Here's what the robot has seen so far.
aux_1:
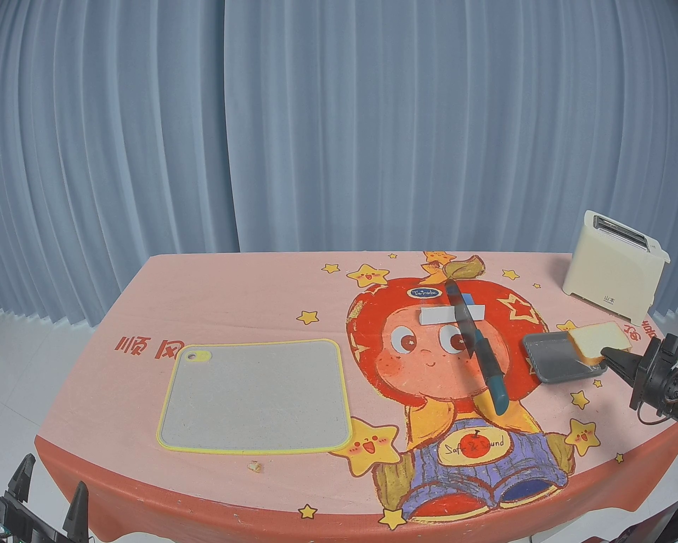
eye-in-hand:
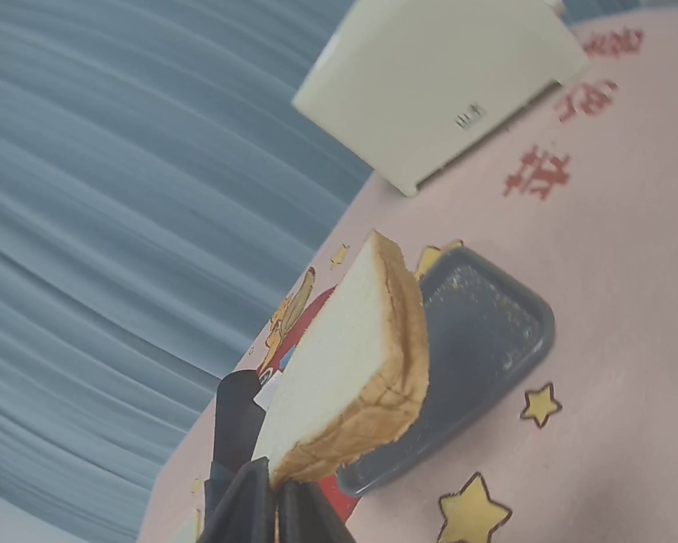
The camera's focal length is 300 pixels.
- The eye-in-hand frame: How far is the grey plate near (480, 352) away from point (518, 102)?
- roughly 21 centimetres
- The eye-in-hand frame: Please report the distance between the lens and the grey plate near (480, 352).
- roughly 16 centimetres
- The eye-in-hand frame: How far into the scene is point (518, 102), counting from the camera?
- roughly 23 centimetres
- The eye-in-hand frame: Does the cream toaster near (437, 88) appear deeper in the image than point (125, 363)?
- no
